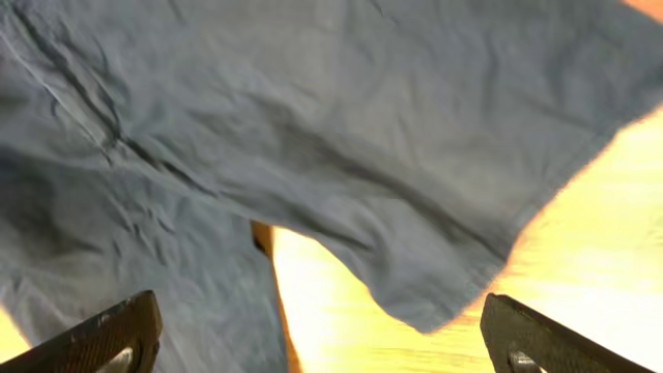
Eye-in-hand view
Q1. how much further forward from the fingertips to the black garment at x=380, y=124
(in cm)
A1. ~16.1 centimetres.

Q2. Should the end effector go left or right so it's aligned with the black garment?
A2. Right.

